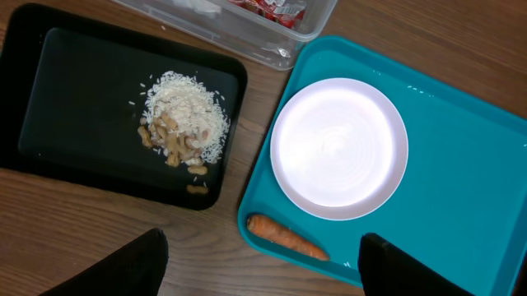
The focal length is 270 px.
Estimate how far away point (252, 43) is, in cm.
35.2
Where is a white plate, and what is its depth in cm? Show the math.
Location: (339, 148)
Edge pixels: (339, 78), (339, 219)
Size in the image = 219 − 78 = 141 px
True size ≈ 18.8 cm
Distance from the camera = focal length × true size / size in the image = 270 × 18.8 / 141 = 36.0 cm
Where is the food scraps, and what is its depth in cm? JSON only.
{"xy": [183, 131], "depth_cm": 33.8}
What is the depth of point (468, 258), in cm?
39.4
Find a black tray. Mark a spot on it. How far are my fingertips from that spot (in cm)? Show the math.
Where the fingertips would meet: pixel (261, 243), depth ≈ 9.5 cm
Black tray: pixel (49, 90), depth ≈ 33.4 cm
Ahead = object depth − fingertip depth = 33.4 − 9.5 = 23.9 cm
Right of the fingertips ≈ -27.0 cm
Down from the fingertips ≈ -10.7 cm
Straight-line distance = √(ahead² + right² + down²) = √(23.9² + (-27.0)² + (-10.7)²) = 37.6 cm
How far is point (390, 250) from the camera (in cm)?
7.7
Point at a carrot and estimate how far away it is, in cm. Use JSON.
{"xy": [286, 237], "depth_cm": 34.4}
